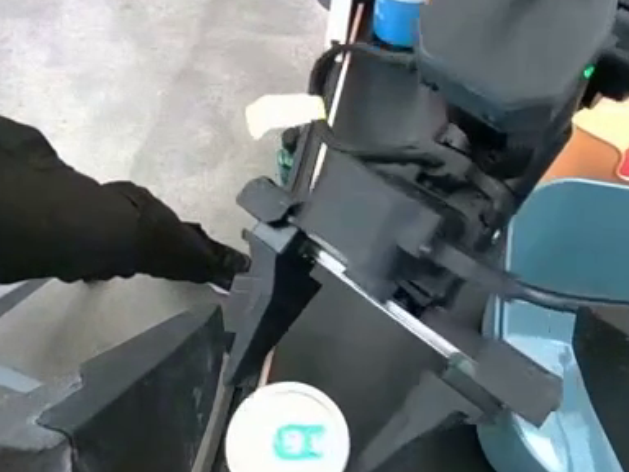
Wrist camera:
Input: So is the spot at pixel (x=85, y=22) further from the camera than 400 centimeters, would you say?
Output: No
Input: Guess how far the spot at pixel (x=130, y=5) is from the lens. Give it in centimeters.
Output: Around 213.5 centimeters
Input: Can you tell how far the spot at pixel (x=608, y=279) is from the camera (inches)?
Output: Around 14.9 inches
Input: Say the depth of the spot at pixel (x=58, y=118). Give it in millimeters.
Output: Around 1804 millimeters
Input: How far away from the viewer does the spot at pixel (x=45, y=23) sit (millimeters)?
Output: Around 2096 millimeters
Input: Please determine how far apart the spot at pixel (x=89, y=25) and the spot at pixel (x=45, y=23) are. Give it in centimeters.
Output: Around 17.5 centimeters
